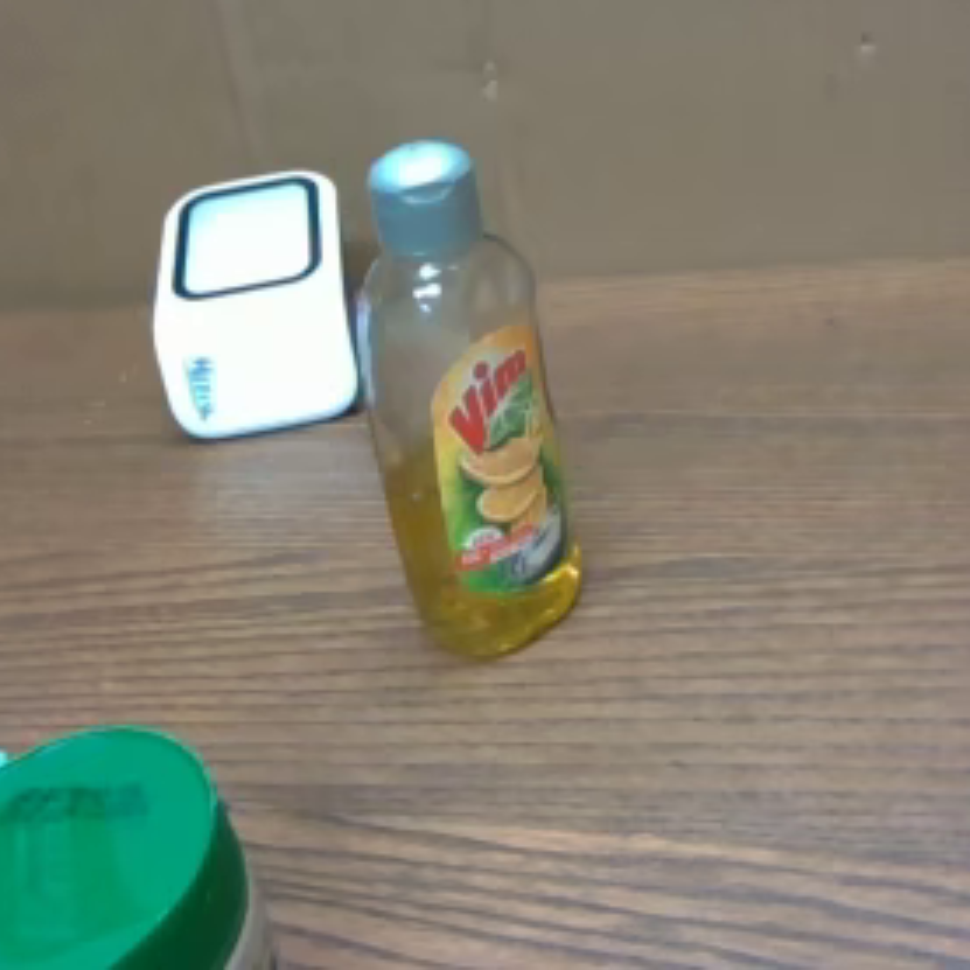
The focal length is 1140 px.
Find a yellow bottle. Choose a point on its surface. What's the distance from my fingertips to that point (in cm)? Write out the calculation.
Where the fingertips would meet: pixel (484, 752), depth ≈ 9.5 cm
Yellow bottle: pixel (446, 302), depth ≈ 33.0 cm
Ahead = object depth − fingertip depth = 33.0 − 9.5 = 23.5 cm
Right of the fingertips ≈ -1.1 cm
Down from the fingertips ≈ -4.4 cm
Distance = √(ahead² + right² + down²) = √(23.5² + (-1.1)² + (-4.4)²) = 23.9 cm
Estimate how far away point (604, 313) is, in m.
0.593
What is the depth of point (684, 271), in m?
0.623
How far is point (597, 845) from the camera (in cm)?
29.9
